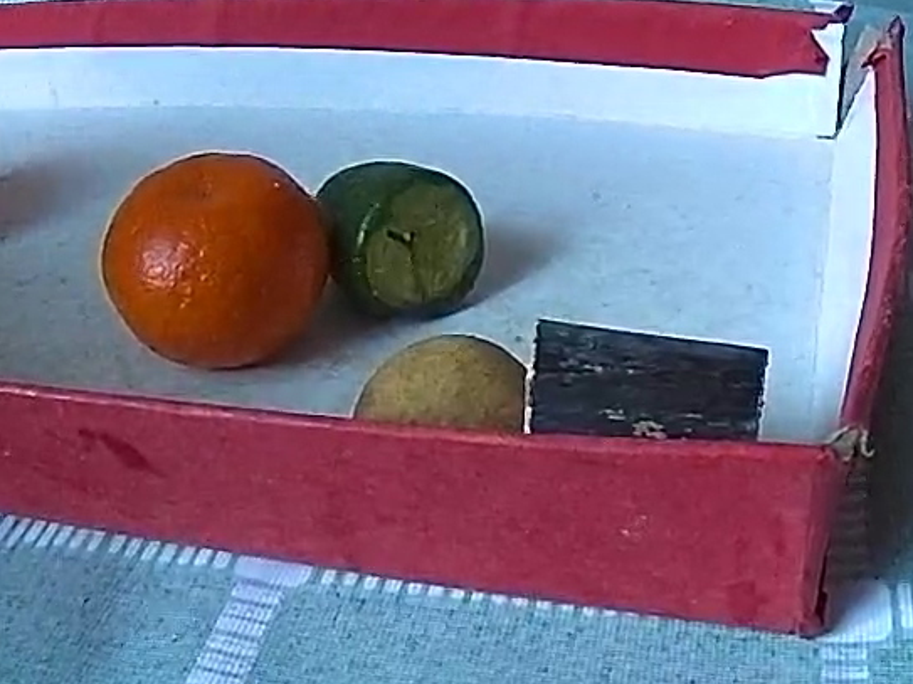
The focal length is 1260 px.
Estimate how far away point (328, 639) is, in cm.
18.8
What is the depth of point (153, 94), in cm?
35.4
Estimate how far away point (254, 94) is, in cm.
34.7
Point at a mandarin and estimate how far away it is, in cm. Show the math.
Position in the image: (217, 249)
Edge pixels: (215, 153), (215, 367)
Size in pixels = 367 − 153 = 214 px
True size ≈ 4.1 cm
Depth = focal length × true size / size in pixels = 1260 × 4.1 / 214 = 24.1 cm
